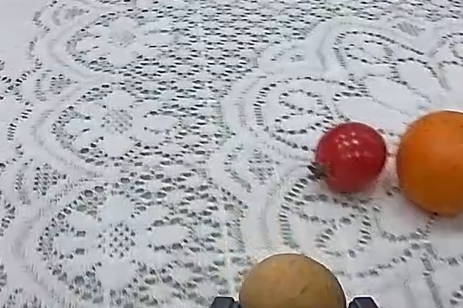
the small tan round fruit compared to the orange, nearer: small tan round fruit
the red tomato z distance from camera (inches): 11
